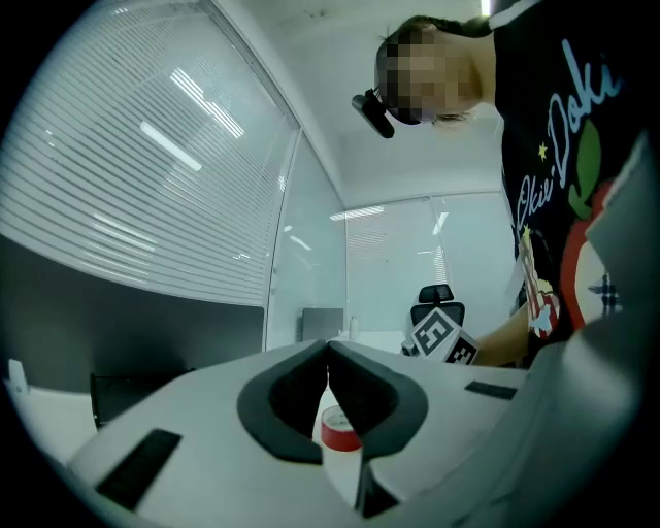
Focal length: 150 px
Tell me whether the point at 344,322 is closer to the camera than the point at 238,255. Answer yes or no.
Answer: no
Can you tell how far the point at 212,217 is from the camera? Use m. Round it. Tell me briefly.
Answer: Roughly 0.4 m from the viewpoint.
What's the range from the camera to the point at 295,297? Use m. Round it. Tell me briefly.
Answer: Depth: 0.8 m.
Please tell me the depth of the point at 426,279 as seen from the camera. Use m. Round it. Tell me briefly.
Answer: Close to 1.5 m.
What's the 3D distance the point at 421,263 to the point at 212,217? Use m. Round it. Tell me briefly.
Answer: Estimated: 1.8 m.
